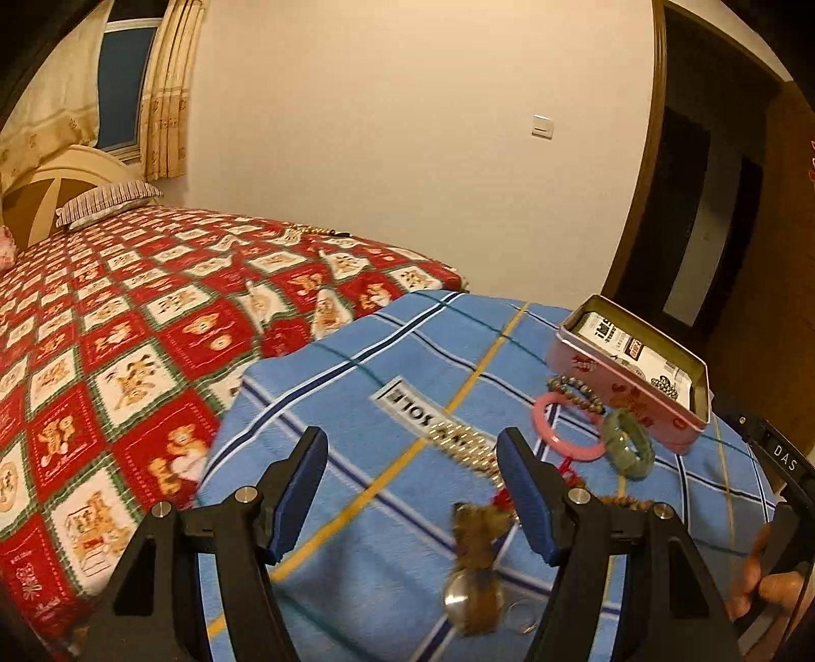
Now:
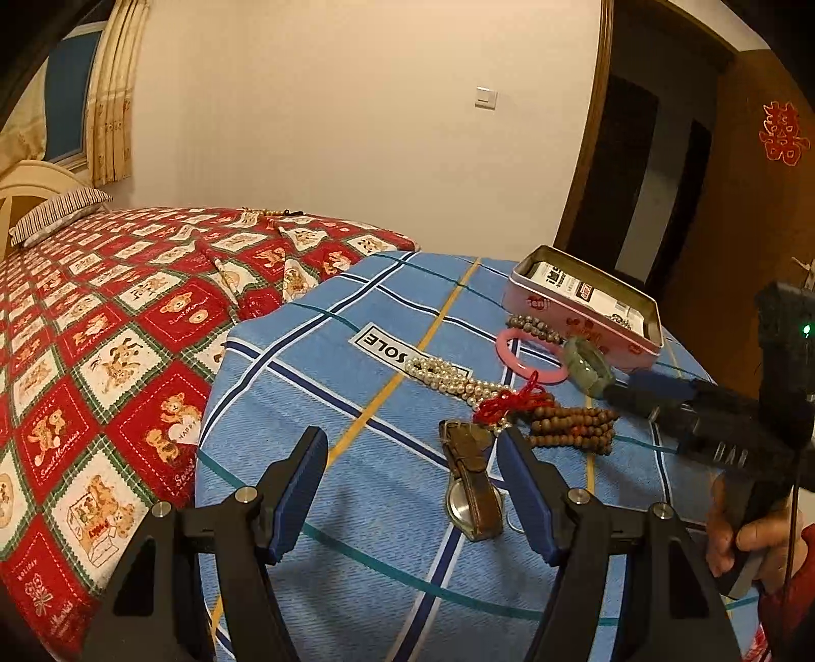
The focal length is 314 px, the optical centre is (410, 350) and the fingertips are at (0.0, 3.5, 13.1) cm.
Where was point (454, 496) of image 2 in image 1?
[453, 588]
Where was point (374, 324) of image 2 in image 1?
[402, 378]
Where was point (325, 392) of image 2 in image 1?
[333, 457]
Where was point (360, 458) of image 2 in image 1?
[360, 536]
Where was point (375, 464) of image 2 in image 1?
[374, 544]
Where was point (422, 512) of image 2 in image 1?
[415, 600]
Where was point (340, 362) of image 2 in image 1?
[356, 422]
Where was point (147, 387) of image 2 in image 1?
[158, 412]
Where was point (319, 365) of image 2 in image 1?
[333, 423]
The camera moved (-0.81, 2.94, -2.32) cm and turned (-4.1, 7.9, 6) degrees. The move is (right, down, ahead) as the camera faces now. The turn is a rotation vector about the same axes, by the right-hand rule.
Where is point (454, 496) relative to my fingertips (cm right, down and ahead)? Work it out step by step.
In image 1: (453, 588)
Lens distortion: too large to triangulate
Estimated depth: about 15.8 cm
Right of the camera: about 2.4 cm
Down from the camera: about 8.0 cm
Offset = (right, down, depth) - fingertips = (2.4, 8.0, 15.8) - (0.0, 3.5, 13.1) = (2.4, 4.5, 2.7) cm
Would closing now pinch that exact spot? no
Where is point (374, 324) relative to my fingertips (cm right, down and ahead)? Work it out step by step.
In image 1: (402, 378)
Lens distortion: small
With the camera's turn undone = (402, 378) rotated by (4.1, -7.9, -6) degrees = (360, 359)
Shift in y = 359 - 324 = 35 px
Pixels from centre = 359 - 350 = 9 px
Depth = (focal length * move down - pixels from centre * move ahead) / shift = (314 * 2.94 - 9 * (-2.32)) / 35 = (923.16 - (-20.88)) / 35 = 944.04 / 35 = 27.0 cm
Right of the camera = (x - centre x) * depth / focal length = (374 - 410) * 27.0 / 314 = -3.1 cm
Down from the camera = (y - centre y) * depth / focal length = (324 - 350) * 27.0 / 314 = -2.2 cm
Offset = (right, down, depth) - fingertips = (-3.1, -2.2, 27.0) - (0.0, 3.5, 13.1) = (-3.1, -5.7, 13.9) cm
Would closing now pinch that exact spot? no
